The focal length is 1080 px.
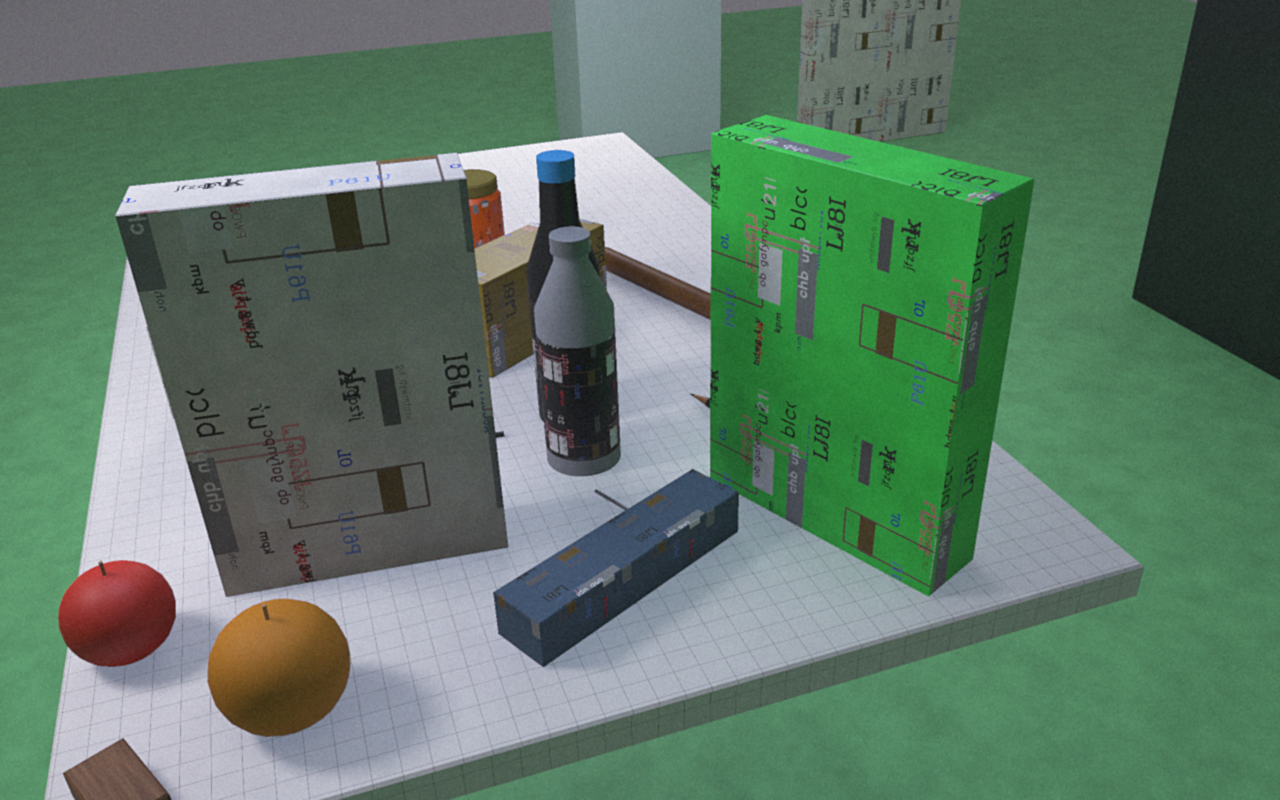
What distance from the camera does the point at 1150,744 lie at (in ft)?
4.562

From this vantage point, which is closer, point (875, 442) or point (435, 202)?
point (435, 202)

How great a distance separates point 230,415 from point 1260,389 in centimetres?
209.1

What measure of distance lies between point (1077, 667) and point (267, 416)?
1.236 m

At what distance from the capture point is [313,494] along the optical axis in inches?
28.58

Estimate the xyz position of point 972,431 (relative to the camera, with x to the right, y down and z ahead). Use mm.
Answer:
(210, 20, 683)

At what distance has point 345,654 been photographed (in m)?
0.636

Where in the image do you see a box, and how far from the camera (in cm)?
(323,364), 68.2 cm

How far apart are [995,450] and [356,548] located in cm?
50.7

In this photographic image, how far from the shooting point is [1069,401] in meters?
2.129

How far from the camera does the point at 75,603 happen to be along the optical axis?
66.2cm

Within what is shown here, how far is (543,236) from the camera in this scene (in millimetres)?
855

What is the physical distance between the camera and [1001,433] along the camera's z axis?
203.6cm

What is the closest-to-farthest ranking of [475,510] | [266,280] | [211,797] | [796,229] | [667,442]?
[211,797] < [266,280] < [796,229] < [475,510] < [667,442]

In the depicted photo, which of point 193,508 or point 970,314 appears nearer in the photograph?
point 970,314

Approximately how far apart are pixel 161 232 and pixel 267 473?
0.568ft

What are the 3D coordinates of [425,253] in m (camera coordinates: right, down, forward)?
(-0.132, -0.090, 0.663)

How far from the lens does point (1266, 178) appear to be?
210.9 cm
